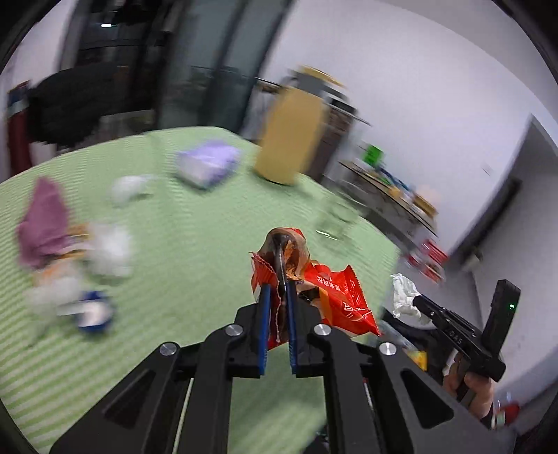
Q: how far away is pixel column 401, row 177 from pixel column 244, row 75
A. 4.32 metres
B. 16.71 metres
C. 8.50 metres
D. 2.20 metres
A: D. 2.20 metres
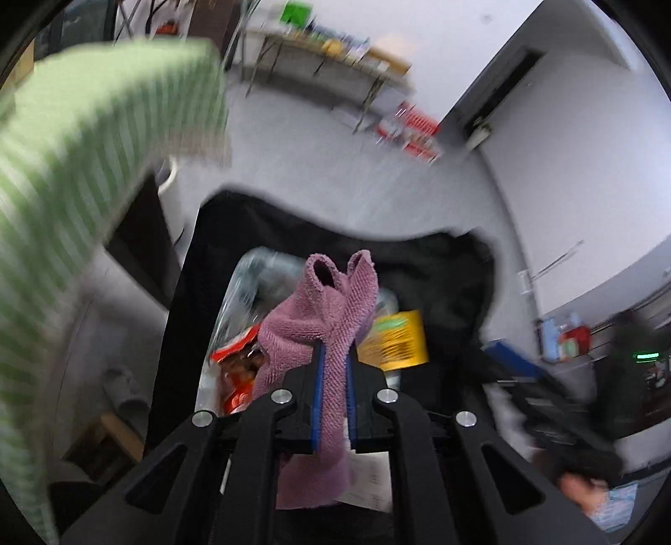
Q: how far away is pixel column 158, row 411 from pixel column 453, row 221
A. 0.83 metres
B. 1.77 metres
A: B. 1.77 metres
